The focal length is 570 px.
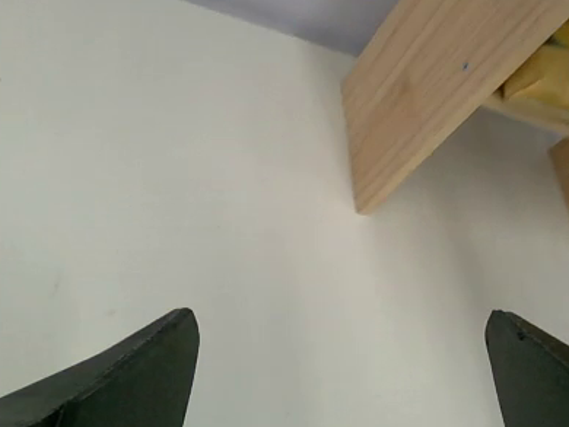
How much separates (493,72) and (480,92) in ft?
0.070

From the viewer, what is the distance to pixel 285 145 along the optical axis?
25.89 inches

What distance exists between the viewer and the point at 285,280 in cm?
56.3

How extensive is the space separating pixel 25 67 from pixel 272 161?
0.819 ft

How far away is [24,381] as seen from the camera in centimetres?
43.0

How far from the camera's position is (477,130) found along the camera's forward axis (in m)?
0.835

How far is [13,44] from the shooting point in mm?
581

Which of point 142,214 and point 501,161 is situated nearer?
point 142,214

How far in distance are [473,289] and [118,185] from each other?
16.21 inches

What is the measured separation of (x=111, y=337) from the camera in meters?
0.470

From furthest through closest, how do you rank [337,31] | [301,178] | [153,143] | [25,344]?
1. [337,31]
2. [301,178]
3. [153,143]
4. [25,344]

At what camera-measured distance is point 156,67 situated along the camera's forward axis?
0.640 metres

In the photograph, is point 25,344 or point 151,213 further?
point 151,213

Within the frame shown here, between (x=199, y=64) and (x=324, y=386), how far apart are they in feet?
1.258

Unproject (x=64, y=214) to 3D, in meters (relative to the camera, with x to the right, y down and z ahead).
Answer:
(-0.186, 0.002, 0.511)

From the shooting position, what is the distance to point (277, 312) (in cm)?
54.1

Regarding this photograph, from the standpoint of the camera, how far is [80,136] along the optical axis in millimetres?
558

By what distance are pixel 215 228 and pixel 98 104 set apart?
0.166 metres

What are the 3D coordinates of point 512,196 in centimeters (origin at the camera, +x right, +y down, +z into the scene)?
(32.7, -2.6, 78.8)

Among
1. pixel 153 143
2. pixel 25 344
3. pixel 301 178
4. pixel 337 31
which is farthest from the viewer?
pixel 337 31

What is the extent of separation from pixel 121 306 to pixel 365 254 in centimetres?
26.4

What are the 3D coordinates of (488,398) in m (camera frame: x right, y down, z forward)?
(0.221, 0.202, 0.586)

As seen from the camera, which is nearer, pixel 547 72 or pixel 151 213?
pixel 547 72
